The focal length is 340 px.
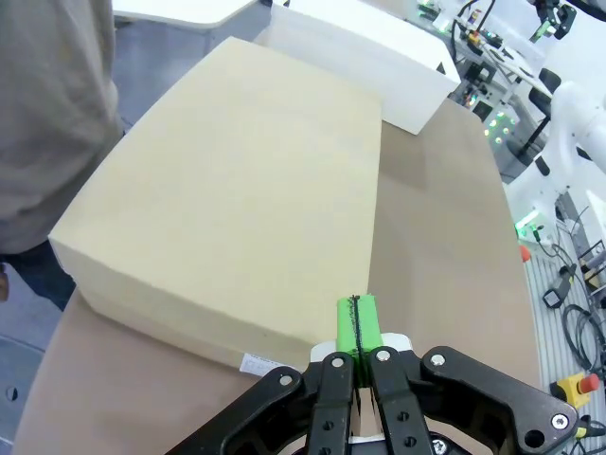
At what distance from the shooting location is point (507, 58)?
2.014m

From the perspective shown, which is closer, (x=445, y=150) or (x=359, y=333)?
(x=359, y=333)

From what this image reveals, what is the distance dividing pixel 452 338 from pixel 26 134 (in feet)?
1.718

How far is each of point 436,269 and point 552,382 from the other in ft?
1.366

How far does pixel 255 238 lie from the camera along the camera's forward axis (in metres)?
0.222

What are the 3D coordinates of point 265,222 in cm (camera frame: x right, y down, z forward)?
(-3.1, -1.5, 23.2)

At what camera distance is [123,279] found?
18.5cm

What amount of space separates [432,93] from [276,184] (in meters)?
0.433

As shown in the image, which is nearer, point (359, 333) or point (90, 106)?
point (359, 333)

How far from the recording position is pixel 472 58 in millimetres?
2148

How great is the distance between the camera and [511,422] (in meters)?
0.069

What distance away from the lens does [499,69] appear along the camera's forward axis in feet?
6.928

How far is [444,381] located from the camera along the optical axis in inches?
3.56

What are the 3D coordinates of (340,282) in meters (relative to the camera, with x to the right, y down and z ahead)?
(0.020, 0.026, 0.225)

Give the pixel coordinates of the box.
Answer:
(247,190)

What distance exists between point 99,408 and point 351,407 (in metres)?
0.248

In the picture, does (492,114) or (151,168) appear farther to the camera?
(492,114)

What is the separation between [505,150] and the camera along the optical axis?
8.262 ft
